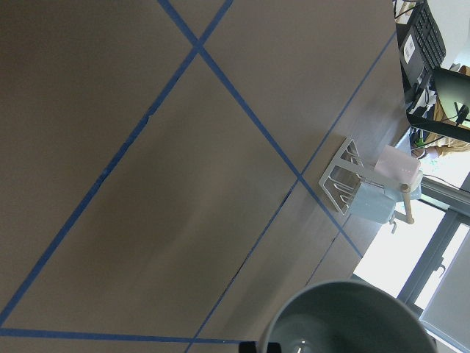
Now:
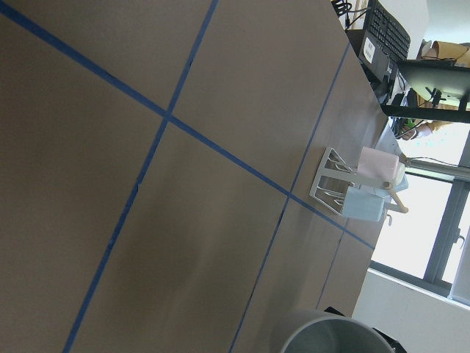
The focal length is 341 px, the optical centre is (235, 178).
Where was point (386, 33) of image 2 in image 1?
[426, 39]
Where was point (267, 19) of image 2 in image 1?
out of view
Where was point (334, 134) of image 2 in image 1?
[357, 125]
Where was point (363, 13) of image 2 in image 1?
[410, 9]
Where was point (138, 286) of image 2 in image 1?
[124, 231]
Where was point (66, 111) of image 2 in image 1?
out of view
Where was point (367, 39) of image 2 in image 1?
[410, 36]
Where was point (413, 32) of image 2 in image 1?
[449, 47]
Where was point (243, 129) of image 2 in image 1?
[272, 89]
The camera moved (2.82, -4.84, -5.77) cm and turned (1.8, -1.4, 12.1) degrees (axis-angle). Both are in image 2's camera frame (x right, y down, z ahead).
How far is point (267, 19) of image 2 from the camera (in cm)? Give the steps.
Same point in image 1: out of view, so can't triangulate
Depth by eye ≈ 58.6 cm
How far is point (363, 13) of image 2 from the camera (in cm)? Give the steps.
Same point in image 1: (410, 9)
Lens distortion: small
Corrected for the turn = (410, 9) rotated by (-1.8, 1.4, -12.1) degrees = (379, -13)
Disparity in y = -13 - 13 = -26 px
Pixels from centre = -13 - 178 = -191 px
Depth = (focal length * move down - pixels from centre * move ahead) / disparity = (341 * (-4.84) - (-191) * (-5.77)) / (-26) = (-1650.44 - 1102.07) / (-26) = -2752.51 / (-26) = 105.9 cm
